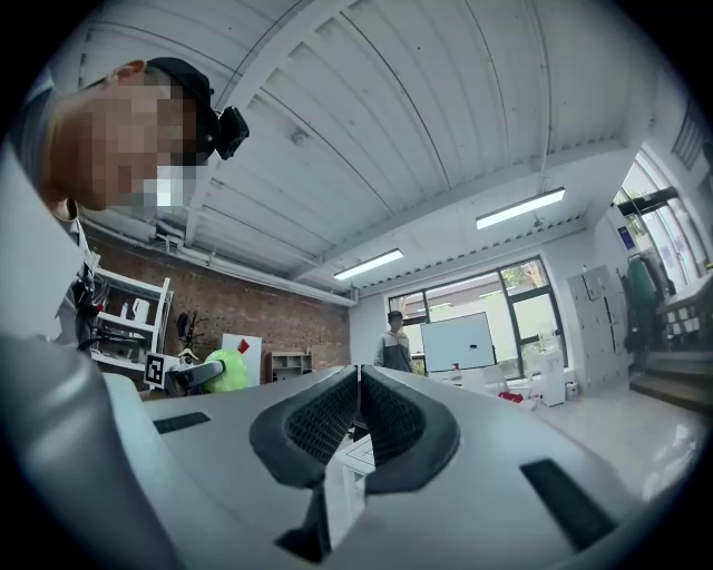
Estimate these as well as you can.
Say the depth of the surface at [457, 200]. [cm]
Roughly 154.5cm from the viewpoint.
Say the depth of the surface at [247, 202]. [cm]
Roughly 163.8cm from the viewpoint.
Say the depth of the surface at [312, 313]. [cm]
Roughly 372.7cm from the viewpoint.
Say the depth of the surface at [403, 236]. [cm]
Roughly 245.9cm from the viewpoint.
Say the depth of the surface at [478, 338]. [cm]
Roughly 238.0cm from the viewpoint.
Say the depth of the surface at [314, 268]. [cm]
Roughly 287.4cm from the viewpoint.
